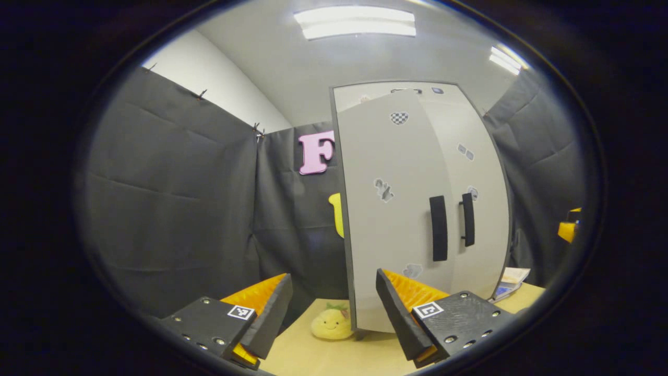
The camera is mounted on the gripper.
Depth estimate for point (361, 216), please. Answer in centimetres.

about 40.5 cm

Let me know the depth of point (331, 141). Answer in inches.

about 41.0 in

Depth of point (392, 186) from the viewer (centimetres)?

about 36.4 cm

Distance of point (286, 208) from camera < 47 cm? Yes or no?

no

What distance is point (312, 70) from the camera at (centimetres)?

about 154.2 cm

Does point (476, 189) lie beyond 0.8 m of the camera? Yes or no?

no

